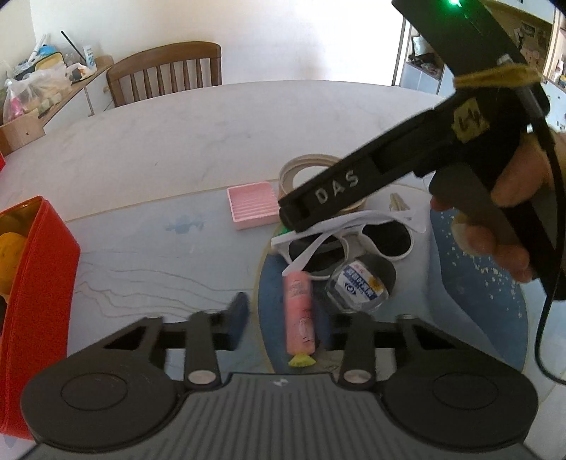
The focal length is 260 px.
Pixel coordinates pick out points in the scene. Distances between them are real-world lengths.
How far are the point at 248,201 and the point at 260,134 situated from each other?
0.411 feet

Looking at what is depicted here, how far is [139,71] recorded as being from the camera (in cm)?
74.9

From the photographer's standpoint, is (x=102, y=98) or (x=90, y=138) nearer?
(x=90, y=138)

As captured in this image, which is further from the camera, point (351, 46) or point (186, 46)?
point (351, 46)

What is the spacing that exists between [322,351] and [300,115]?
307mm

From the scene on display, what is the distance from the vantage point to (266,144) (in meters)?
0.290

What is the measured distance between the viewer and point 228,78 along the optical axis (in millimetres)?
955

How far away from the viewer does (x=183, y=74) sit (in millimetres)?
835

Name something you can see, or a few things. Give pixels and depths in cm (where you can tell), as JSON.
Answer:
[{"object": "small jar", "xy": [361, 285], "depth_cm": 16.0}, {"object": "red box", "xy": [34, 301]}, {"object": "pink tube", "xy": [300, 317], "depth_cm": 15.0}, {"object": "sunglasses", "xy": [348, 241], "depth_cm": 19.8}]

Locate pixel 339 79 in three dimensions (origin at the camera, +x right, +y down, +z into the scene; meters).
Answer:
(0.272, -0.730, 1.059)

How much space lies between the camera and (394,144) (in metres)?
0.096

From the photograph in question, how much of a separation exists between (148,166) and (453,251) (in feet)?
1.063

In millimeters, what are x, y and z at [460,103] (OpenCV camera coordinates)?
(71, -53, 77)

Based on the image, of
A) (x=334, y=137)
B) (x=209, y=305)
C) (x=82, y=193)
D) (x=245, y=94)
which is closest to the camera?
(x=209, y=305)

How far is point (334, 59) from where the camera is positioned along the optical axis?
978mm

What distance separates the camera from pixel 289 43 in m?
0.886

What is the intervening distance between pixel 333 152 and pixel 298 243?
0.145 metres

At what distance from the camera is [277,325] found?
160 mm
